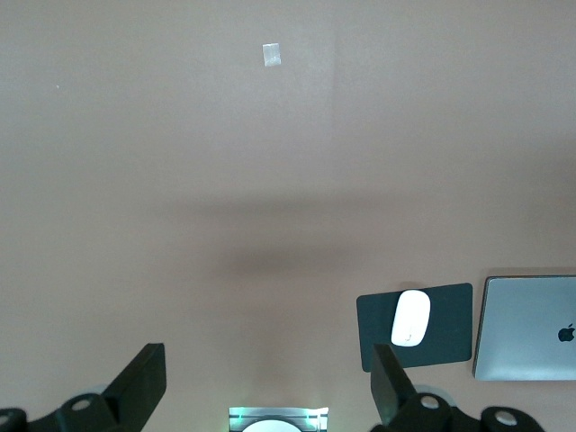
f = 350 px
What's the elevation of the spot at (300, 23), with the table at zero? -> ~0 mm
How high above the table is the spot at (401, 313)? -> ~16 mm
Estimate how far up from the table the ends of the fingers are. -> ~418 mm
